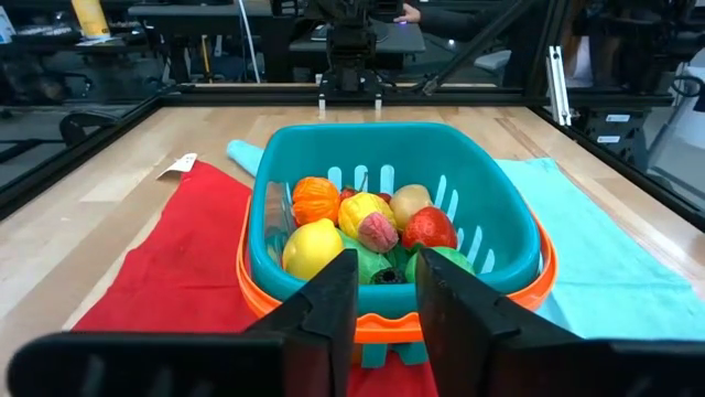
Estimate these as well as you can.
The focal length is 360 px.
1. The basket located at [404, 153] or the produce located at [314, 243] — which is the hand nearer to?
the produce
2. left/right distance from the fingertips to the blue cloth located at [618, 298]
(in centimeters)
right by 19.6 cm
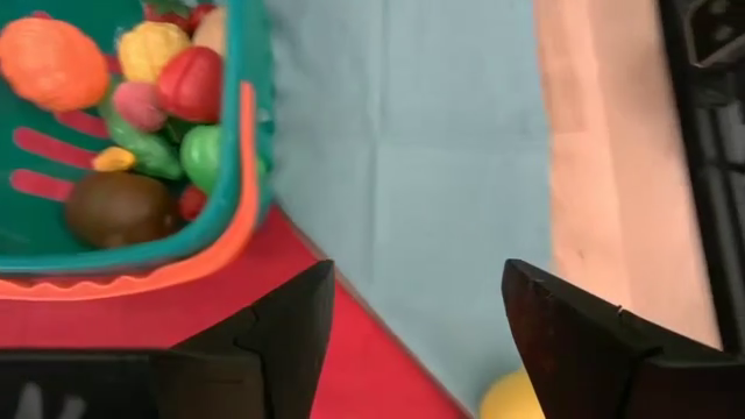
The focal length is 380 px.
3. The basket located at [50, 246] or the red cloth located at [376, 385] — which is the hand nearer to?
the red cloth
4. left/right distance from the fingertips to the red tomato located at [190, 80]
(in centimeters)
left by 11.7 cm
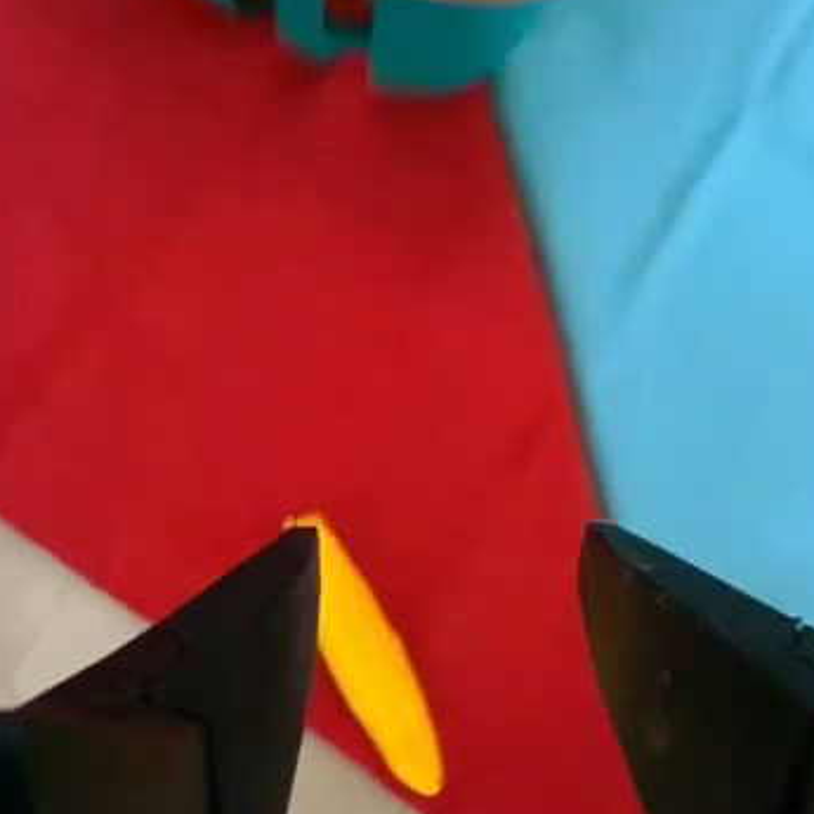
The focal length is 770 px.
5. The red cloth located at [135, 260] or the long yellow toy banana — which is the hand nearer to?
the long yellow toy banana
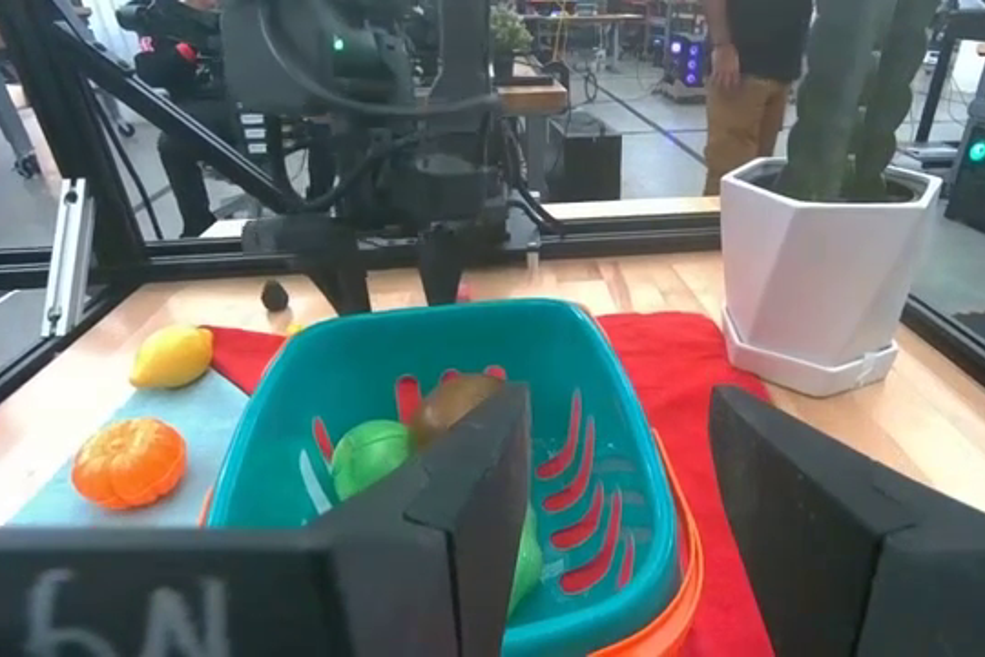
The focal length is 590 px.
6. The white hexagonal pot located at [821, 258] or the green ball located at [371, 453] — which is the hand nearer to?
the green ball
